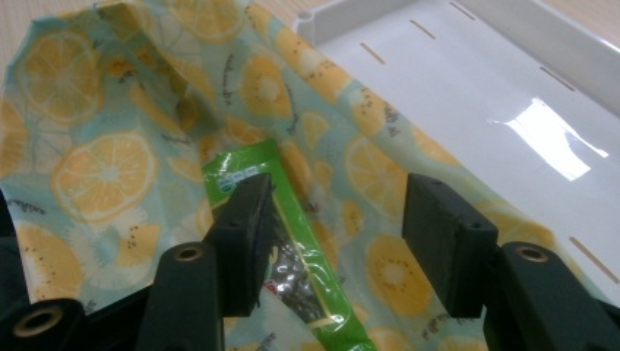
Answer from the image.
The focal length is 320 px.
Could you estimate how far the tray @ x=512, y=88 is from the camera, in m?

Approximately 0.278 m.

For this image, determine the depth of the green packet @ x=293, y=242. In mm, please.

I'd estimate 194 mm.

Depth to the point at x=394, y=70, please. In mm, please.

The point at x=394, y=70 sits about 289 mm away.

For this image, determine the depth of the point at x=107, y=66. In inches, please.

Approximately 7.2 in.

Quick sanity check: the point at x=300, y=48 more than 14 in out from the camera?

No

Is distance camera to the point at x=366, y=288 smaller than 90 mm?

No

